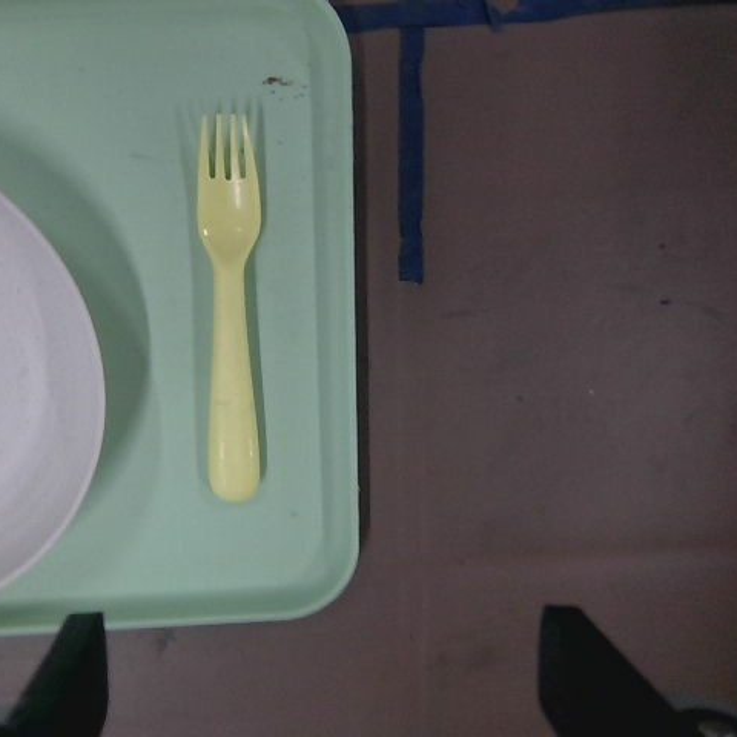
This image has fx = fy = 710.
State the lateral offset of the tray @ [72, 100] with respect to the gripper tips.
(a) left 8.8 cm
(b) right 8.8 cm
(a)
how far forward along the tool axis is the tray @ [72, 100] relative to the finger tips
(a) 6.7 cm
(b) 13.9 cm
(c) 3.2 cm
(b)
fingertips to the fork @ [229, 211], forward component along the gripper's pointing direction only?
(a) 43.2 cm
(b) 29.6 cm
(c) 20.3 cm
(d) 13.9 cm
(d)
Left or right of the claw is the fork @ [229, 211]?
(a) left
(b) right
(a)
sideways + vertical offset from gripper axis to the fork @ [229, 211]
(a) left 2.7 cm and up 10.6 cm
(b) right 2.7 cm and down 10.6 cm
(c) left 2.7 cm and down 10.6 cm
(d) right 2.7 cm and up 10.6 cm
(a)
